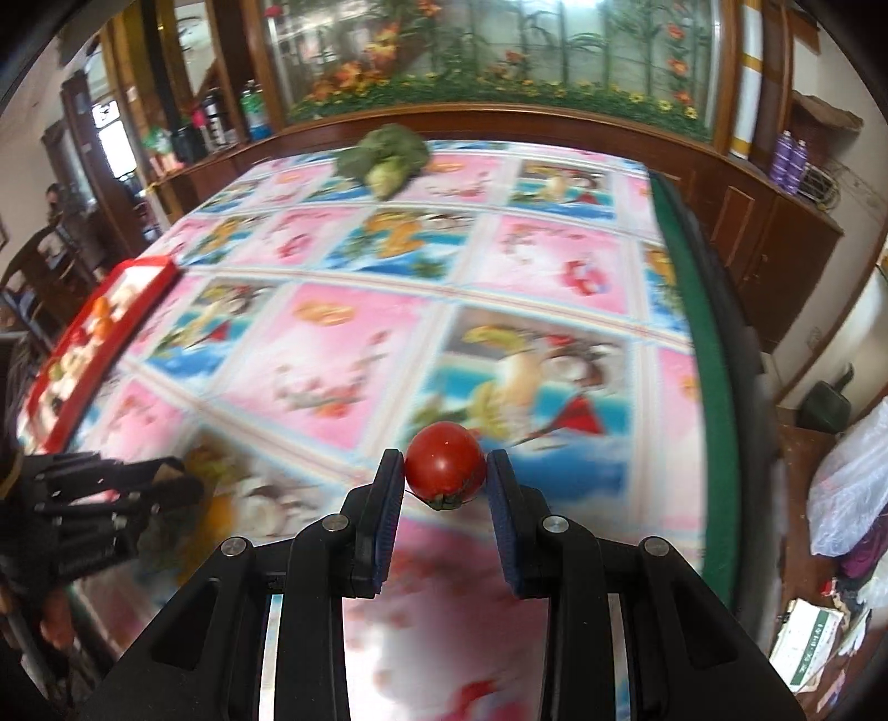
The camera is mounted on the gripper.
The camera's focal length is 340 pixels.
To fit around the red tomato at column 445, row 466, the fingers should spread 31 mm.
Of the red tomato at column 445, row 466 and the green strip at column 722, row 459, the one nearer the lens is the red tomato.
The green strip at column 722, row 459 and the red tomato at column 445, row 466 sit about 169 mm from each other.
